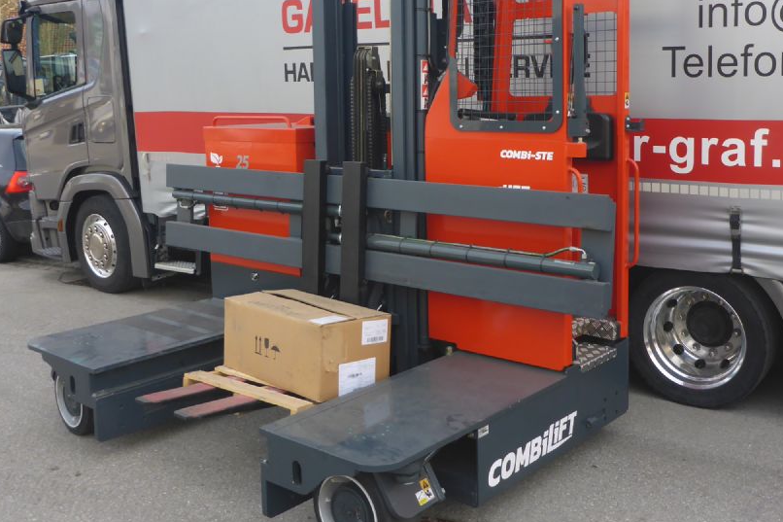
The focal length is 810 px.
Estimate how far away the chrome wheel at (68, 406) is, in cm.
408.1
